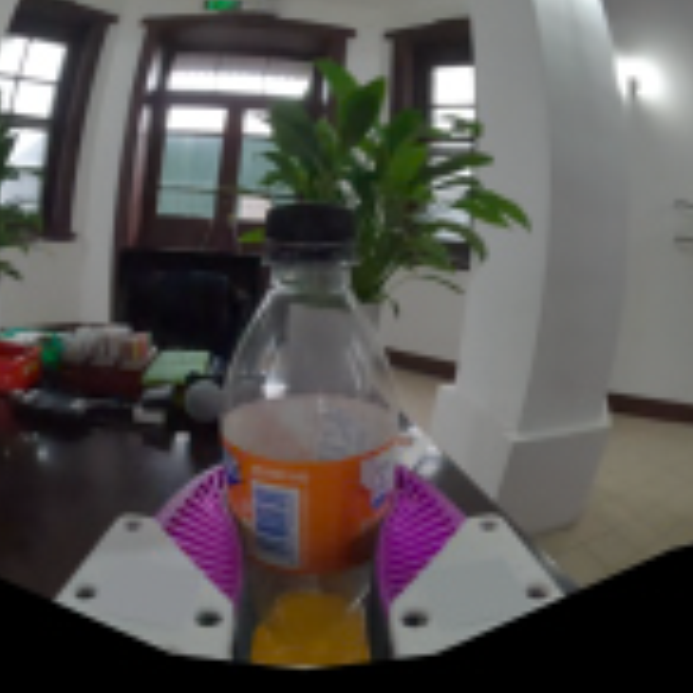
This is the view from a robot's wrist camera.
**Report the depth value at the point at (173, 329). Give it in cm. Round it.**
103cm.

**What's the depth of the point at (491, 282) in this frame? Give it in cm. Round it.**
131cm.

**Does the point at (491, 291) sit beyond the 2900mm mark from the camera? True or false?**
False.

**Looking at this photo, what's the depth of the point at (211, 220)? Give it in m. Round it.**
3.38m.

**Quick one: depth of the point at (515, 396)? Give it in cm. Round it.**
120cm.

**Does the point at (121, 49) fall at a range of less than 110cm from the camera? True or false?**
False.

